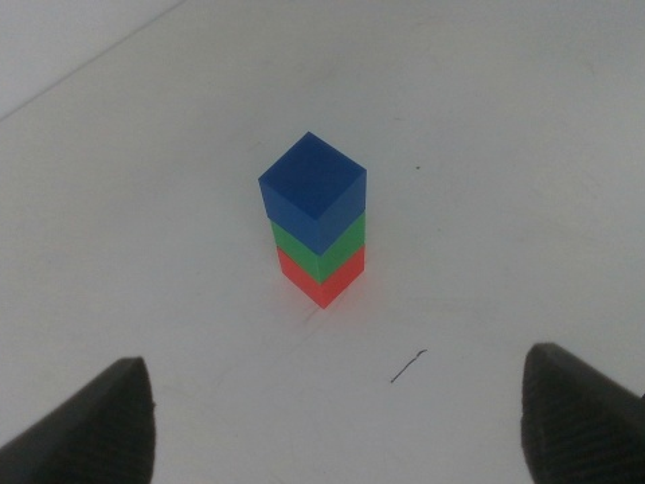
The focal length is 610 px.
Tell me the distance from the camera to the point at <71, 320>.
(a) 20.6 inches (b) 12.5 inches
(a) 20.6 inches
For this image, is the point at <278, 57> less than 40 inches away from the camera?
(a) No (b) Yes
(b) Yes
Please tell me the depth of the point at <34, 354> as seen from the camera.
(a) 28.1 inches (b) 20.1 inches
(b) 20.1 inches
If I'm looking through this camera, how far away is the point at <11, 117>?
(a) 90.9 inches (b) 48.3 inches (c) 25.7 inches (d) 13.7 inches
(c) 25.7 inches
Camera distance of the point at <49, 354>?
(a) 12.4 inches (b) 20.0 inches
(b) 20.0 inches
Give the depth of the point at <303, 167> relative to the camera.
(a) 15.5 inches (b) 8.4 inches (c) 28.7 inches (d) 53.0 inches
(a) 15.5 inches
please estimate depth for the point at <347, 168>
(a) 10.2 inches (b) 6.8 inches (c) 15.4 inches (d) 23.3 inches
(c) 15.4 inches
